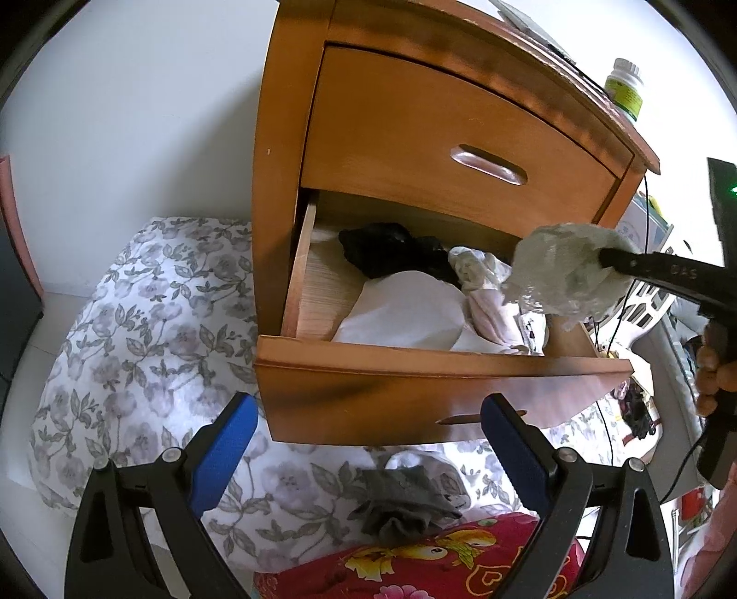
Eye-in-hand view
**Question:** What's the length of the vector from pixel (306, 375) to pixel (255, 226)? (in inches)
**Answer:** approx. 8.0 inches

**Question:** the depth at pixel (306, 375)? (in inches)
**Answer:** approx. 5.6 inches

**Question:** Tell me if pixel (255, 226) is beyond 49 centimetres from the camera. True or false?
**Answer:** false

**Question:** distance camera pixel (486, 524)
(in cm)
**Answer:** approx. 26.4 centimetres

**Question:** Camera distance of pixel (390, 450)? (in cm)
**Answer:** approx. 37.1 centimetres

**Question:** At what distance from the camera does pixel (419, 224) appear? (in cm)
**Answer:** approx. 39.9 centimetres

